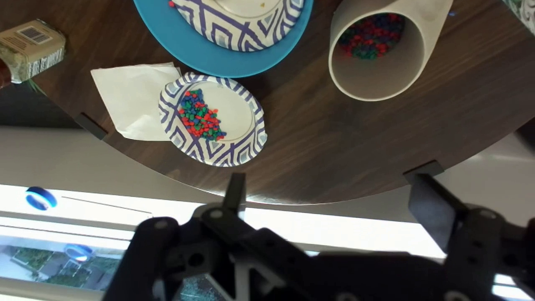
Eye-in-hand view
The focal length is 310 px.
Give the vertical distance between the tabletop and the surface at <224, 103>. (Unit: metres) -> 0.000 meters
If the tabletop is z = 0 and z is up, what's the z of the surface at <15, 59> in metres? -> 0.081 meters
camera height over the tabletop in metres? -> 0.363 meters
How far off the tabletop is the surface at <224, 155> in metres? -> 0.027 meters
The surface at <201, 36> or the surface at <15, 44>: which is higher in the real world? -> the surface at <15, 44>
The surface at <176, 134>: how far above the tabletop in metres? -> 0.032 meters
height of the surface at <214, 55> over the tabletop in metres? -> 0.049 meters
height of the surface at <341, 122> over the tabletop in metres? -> 0.000 meters
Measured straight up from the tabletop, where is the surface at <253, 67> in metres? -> 0.063 meters
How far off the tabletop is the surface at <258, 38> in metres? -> 0.045 meters
